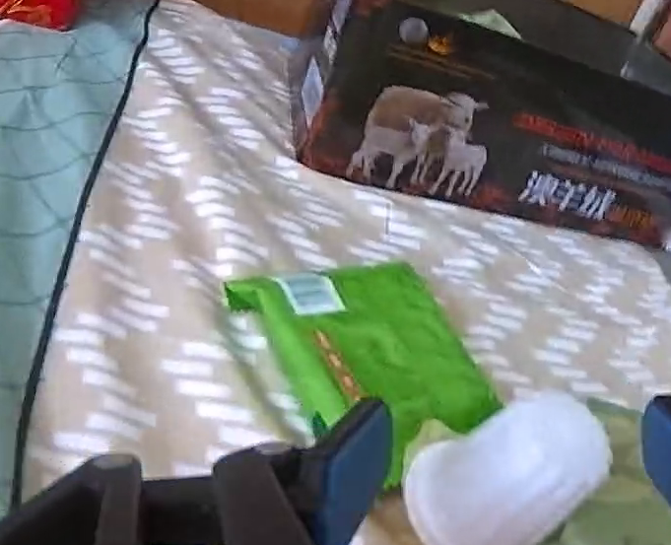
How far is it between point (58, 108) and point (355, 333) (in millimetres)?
161

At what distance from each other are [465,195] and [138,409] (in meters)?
0.192

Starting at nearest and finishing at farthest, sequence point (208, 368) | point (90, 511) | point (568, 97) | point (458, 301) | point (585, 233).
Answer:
1. point (90, 511)
2. point (208, 368)
3. point (458, 301)
4. point (568, 97)
5. point (585, 233)

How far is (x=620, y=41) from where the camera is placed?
0.412 metres

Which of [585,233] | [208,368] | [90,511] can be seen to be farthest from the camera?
[585,233]

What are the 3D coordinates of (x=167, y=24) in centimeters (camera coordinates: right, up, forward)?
(-9.4, 12.7, 36.7)

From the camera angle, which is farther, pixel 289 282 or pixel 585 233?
pixel 585 233

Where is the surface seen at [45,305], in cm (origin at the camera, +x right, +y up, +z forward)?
(-8.9, -1.0, 21.2)

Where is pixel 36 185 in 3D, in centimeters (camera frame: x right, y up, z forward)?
(-10.9, 2.9, 24.7)

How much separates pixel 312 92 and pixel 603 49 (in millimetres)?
207

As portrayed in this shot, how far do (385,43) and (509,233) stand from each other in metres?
0.104

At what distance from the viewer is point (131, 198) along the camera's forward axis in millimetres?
259

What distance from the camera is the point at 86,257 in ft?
0.753

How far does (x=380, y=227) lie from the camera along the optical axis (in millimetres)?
297

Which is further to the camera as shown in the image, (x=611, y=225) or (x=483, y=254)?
(x=611, y=225)

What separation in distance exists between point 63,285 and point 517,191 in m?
0.208

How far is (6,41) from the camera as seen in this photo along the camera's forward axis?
0.308 m

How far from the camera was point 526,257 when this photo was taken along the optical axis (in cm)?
31.5

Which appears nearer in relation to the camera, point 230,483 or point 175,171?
point 230,483

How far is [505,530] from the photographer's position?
16.6cm

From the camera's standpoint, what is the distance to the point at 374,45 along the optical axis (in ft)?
0.920

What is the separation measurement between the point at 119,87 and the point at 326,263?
0.437ft

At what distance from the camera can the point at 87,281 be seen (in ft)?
0.730
